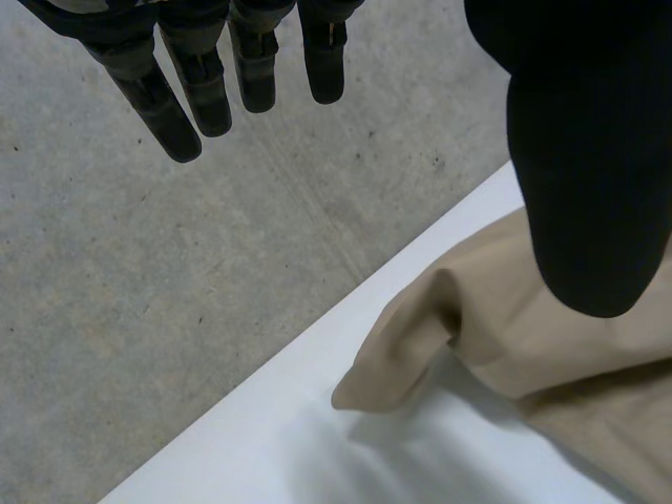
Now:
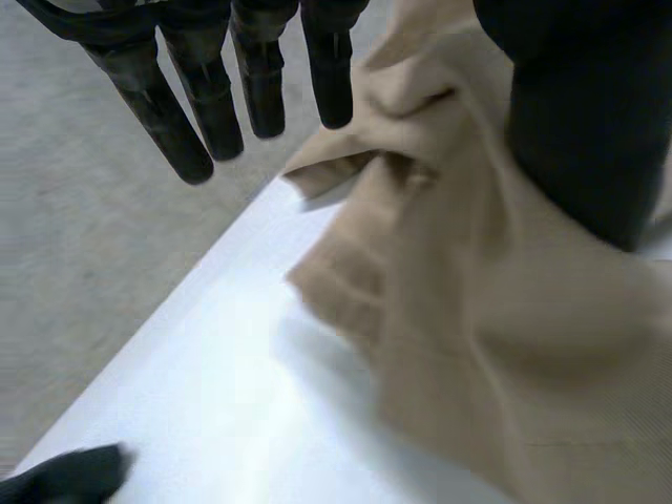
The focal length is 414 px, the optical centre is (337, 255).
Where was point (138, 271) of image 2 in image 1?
[249, 323]
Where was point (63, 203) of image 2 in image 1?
[196, 239]
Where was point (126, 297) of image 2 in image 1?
[231, 349]
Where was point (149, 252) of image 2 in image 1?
[265, 305]
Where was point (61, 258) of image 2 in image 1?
[180, 296]
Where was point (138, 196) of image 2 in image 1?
[267, 245]
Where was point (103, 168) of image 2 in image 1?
[241, 210]
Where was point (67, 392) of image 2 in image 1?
[149, 442]
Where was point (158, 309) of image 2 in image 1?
[260, 368]
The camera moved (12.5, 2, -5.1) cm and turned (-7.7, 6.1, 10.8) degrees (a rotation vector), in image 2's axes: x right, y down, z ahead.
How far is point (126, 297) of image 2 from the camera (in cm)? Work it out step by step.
Same point in image 1: (231, 349)
Lens distortion: small
With the camera's turn undone = (231, 349) rotated by (7.7, -6.1, -10.8) degrees = (201, 316)
Shift in x = 201 − 126 = 75 px
Pixels from centre = 201 − 337 = -136 px
Depth = (focal length × move right − pixels from centre × move ahead) / shift = (414 × 12.5 − (-136) × (-5.1)) / 75 = (5175 − 693.6) / 75 = 4481.4 / 75 = 59.8 cm
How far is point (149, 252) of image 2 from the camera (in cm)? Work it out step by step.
Same point in image 1: (265, 305)
Lens distortion: small
With the camera's turn undone = (265, 305) rotated by (7.7, -6.1, -10.8) degrees = (225, 267)
Shift in x = 225 − 149 = 76 px
Pixels from centre = 225 − 337 = -112 px
Depth = (focal length × move right − pixels from centre × move ahead) / shift = (414 × 12.5 − (-112) × (-5.1)) / 76 = (5175 − 571.2) / 76 = 4603.8 / 76 = 60.6 cm
